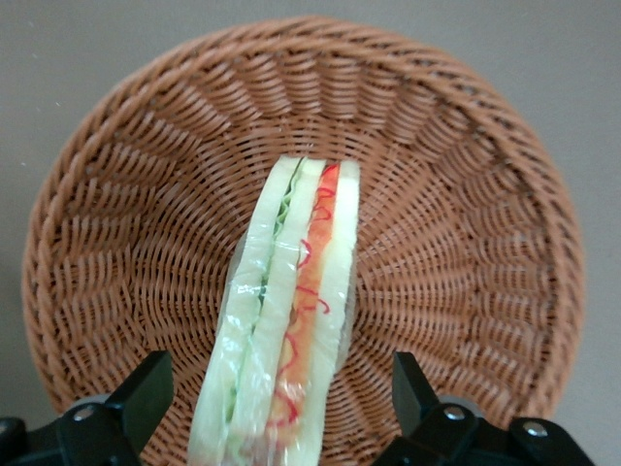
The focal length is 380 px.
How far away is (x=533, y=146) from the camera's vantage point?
0.601 feet

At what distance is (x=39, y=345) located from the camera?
0.666 ft

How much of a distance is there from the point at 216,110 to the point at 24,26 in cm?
13.0

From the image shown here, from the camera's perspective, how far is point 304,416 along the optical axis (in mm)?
136

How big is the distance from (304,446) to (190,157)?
6.67 inches

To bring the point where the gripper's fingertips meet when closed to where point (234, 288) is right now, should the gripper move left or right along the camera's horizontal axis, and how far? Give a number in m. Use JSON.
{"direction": "left", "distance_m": 0.021}

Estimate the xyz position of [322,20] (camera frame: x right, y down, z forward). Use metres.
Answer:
(0.004, -0.102, 0.176)

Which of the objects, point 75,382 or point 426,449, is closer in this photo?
point 426,449

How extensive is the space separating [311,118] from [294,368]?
14.6 cm

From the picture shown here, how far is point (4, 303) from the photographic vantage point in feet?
0.82

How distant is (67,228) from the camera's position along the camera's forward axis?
0.20 meters

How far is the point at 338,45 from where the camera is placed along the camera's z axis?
0.18m

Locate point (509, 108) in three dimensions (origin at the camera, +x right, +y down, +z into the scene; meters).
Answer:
(0.094, -0.062, 0.179)

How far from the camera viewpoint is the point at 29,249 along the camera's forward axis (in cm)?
19.3

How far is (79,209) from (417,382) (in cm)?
18.6

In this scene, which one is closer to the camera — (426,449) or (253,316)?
(426,449)

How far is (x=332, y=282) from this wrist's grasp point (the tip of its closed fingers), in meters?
0.04

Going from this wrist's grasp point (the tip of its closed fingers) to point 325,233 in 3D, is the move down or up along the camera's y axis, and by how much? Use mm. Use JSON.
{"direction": "up", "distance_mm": 55}

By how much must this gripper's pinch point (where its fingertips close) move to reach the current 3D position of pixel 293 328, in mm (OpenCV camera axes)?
(4, -16, -13)

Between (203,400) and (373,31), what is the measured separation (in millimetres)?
176

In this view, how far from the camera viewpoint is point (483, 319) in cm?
23.8

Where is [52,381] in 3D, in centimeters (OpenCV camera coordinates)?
(-14.4, 7.9, 20.8)

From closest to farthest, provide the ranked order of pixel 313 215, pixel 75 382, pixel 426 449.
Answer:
pixel 426 449 < pixel 313 215 < pixel 75 382

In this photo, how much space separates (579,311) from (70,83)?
1.045 ft

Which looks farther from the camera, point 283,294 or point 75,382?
point 75,382

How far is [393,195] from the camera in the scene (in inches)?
9.17

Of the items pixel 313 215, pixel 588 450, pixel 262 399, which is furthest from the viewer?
pixel 588 450
